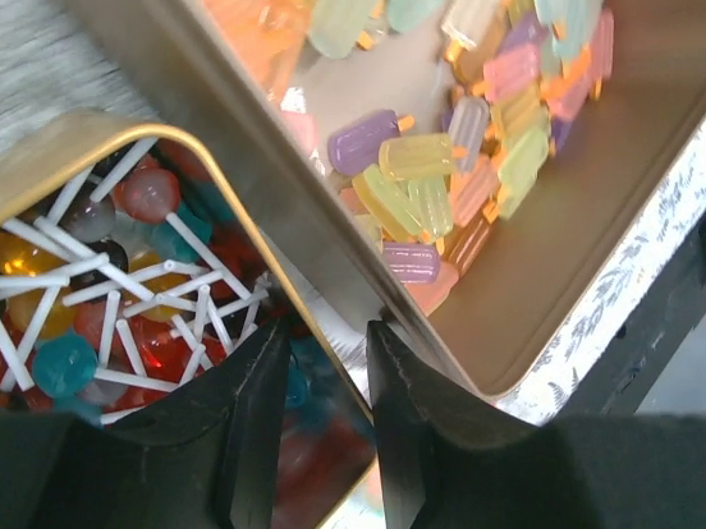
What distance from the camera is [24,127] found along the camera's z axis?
11.1 cm

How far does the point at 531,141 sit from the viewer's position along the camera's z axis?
21.1 cm

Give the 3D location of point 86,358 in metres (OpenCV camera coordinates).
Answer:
(-0.063, 0.022, 0.114)

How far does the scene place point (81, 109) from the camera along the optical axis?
0.114 meters

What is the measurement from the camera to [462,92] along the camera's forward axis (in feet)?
0.603

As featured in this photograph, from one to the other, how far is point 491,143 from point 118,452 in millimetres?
184

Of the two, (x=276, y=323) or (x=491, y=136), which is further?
(x=491, y=136)

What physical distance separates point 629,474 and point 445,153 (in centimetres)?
16.2

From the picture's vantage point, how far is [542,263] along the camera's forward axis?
187mm

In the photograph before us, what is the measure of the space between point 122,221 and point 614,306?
1.072 feet

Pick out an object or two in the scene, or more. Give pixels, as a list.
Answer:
- lollipop tin (73, 130)

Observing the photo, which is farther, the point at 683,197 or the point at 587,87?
the point at 683,197

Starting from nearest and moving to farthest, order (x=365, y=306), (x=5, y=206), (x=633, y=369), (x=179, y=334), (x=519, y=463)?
(x=519, y=463), (x=5, y=206), (x=179, y=334), (x=365, y=306), (x=633, y=369)

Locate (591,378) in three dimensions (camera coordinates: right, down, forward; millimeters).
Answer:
(168, 81, 358)

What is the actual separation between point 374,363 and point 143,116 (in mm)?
85

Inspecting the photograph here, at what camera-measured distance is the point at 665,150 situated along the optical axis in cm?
19.6

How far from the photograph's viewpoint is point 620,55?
0.230 meters

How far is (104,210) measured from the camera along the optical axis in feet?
0.370
